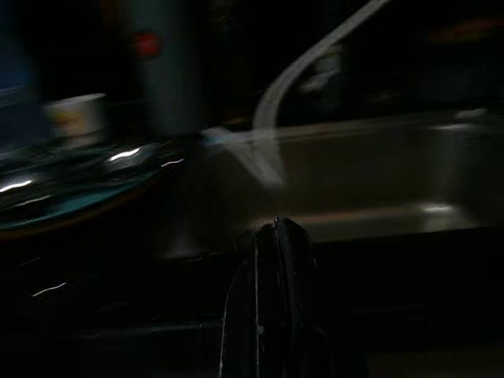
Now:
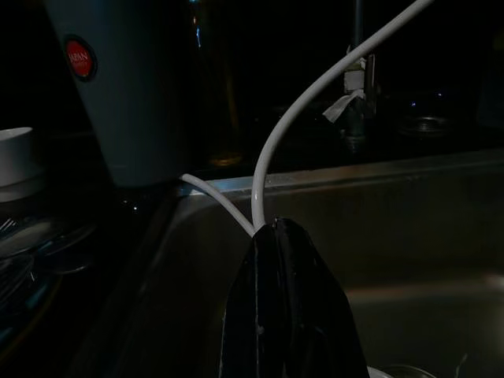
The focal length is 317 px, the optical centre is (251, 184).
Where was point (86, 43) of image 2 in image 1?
[153, 34]
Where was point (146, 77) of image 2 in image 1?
[190, 57]
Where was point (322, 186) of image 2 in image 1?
[307, 136]
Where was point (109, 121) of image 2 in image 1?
[163, 87]
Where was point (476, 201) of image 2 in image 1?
[413, 147]
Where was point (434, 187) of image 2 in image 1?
[384, 137]
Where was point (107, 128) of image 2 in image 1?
[161, 92]
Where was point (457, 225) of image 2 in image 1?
[401, 165]
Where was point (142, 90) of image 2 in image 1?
[187, 66]
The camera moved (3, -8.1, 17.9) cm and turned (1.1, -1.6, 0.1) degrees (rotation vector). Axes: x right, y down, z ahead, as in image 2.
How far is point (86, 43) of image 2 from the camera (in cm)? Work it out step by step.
Same point in image 1: (153, 34)
Lens distortion: small
With the camera's turn undone = (153, 34) rotated by (-1.1, 1.6, -0.1) degrees = (163, 43)
Shift in x = 163 - 86 = 77 px
Pixels from centre = 163 - 251 = -88 px
Depth = (focal length * move right - pixels from centre * move ahead) / shift = (317 * 3 - (-88) * 17.9) / 77 = (951 - (-1575.2)) / 77 = 2526.2 / 77 = 32.8 cm
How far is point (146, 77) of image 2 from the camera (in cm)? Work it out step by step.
Same point in image 1: (190, 57)
Lens distortion: small
With the camera's turn undone = (190, 57) rotated by (-1.1, 1.6, -0.1) degrees = (199, 65)
Shift in x = 199 - 146 = 53 px
Pixels from centre = 199 - 251 = -52 px
Depth = (focal length * move right - pixels from centre * move ahead) / shift = (317 * 3 - (-52) * 17.9) / 53 = (951 - (-930.8)) / 53 = 1881.8 / 53 = 35.5 cm
